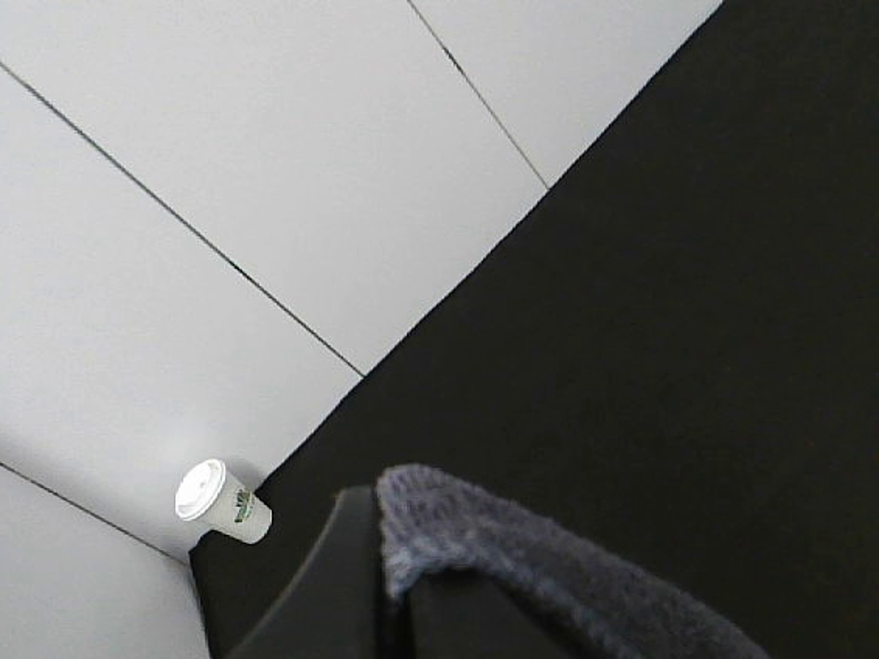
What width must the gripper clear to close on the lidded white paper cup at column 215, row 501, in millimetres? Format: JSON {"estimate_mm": 78}
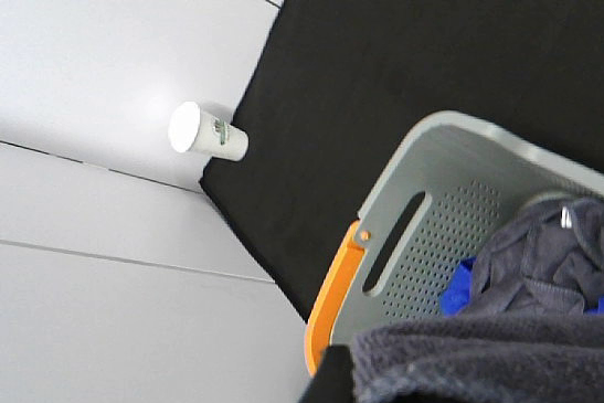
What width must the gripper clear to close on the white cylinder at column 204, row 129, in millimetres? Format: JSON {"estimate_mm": 75}
